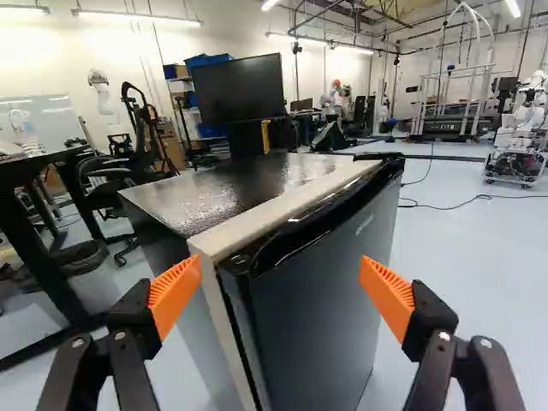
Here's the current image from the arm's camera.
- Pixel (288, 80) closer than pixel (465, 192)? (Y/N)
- N
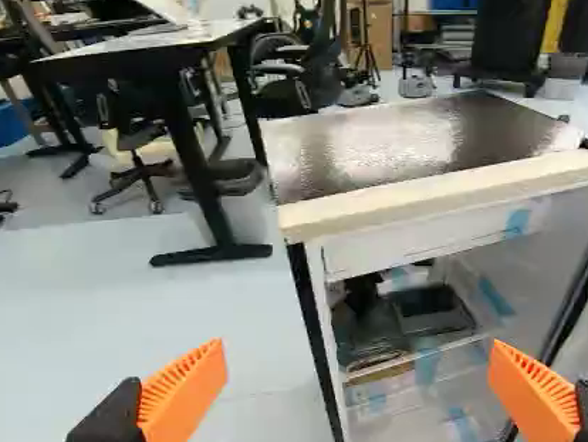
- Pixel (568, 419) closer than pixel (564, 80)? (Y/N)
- Y
